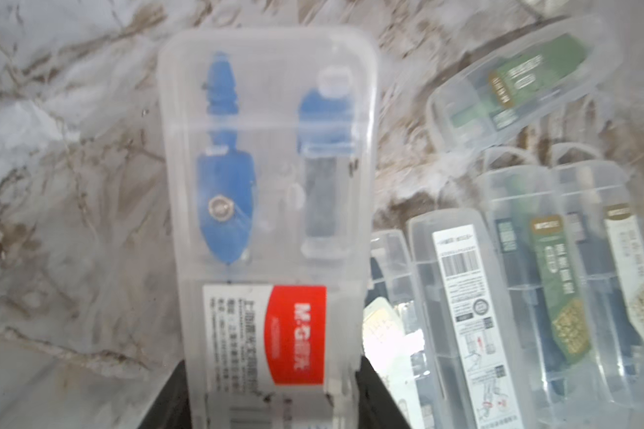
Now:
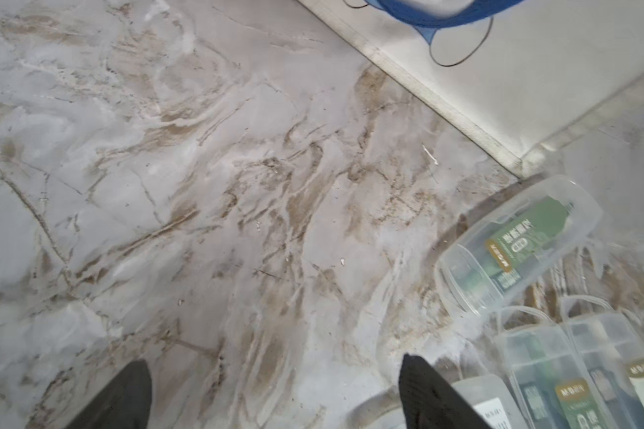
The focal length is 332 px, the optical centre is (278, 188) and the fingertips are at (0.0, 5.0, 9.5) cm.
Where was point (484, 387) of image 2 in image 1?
[459, 217]
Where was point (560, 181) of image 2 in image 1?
[585, 19]
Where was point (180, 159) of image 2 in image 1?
out of view
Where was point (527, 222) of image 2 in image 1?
[539, 58]
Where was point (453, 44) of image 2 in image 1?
out of view
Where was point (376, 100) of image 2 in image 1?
out of view
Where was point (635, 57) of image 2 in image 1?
out of view
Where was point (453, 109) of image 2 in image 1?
out of view
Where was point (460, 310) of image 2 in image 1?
[448, 148]
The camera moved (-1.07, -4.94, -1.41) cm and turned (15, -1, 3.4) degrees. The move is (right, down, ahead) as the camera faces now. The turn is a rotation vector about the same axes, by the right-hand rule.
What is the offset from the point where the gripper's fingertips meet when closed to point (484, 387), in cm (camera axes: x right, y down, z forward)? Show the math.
In image 1: (459, 217)
Lens distortion: small, but non-square pixels can throw off triangulation
Depth ≈ 19.0 cm
Right of the camera ≈ 11.8 cm
Down from the camera ≈ 10.7 cm
Offset = (right, down, depth) - fingertips = (11.8, 10.7, 19.0) - (0.0, 5.0, 9.5) = (11.8, 5.7, 9.5) cm
If I closed now, would that point be between the fingertips? no
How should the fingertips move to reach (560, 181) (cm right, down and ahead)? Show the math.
In image 1: (585, 19)
Lens distortion: small, but non-square pixels can throw off triangulation
Depth ≈ 24.7 cm
Right of the camera = (x - centre x) × depth / focal length = (560 - 278) × 24.7 / 332 = 21.0 cm
Down from the camera = (y - centre y) × depth / focal length = (181 - 188) × 24.7 / 332 = -0.5 cm
Offset = (right, down, depth) - fingertips = (21.0, -0.5, 24.7) - (0.0, 5.0, 9.5) = (21.0, -5.5, 15.2) cm
If I closed now, would that point be between the fingertips? no
